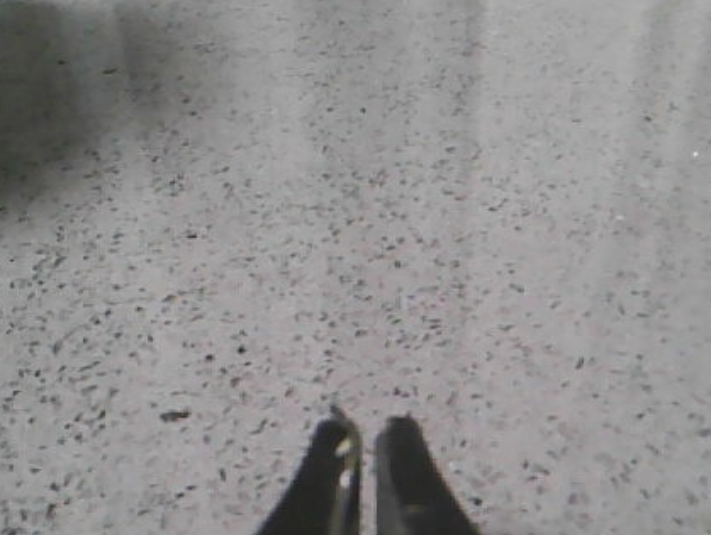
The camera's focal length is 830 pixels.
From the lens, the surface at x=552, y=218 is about 229 millimeters away.
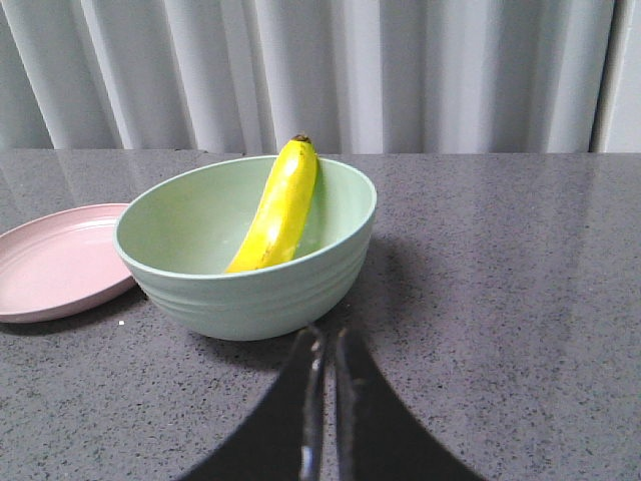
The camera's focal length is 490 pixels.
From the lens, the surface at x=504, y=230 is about 487 millimeters away.
